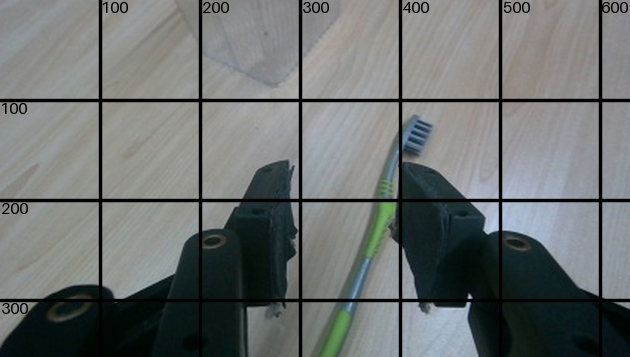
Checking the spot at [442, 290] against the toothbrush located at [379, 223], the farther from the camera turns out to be the toothbrush located at [379, 223].
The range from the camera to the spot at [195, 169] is 22.2 centimetres.
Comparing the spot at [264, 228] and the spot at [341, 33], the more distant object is the spot at [341, 33].
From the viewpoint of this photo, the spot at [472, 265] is 7.7 centimetres away.
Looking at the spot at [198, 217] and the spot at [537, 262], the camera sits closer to the spot at [537, 262].
